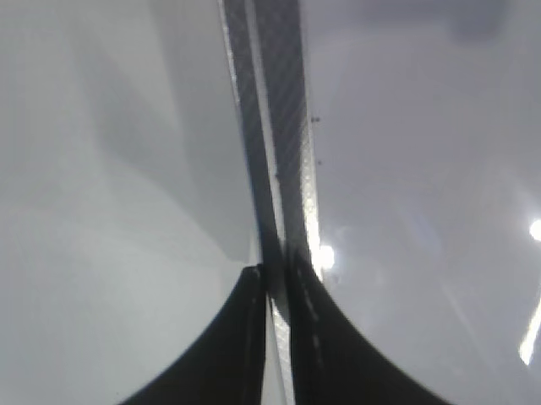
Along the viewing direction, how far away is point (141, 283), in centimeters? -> approximately 15.0cm
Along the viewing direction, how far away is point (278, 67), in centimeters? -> approximately 11.2cm
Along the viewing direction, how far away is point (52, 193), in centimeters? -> approximately 13.0cm
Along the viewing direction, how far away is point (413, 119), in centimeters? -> approximately 13.0cm
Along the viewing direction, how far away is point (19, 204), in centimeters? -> approximately 13.1cm
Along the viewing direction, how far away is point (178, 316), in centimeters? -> approximately 15.9cm
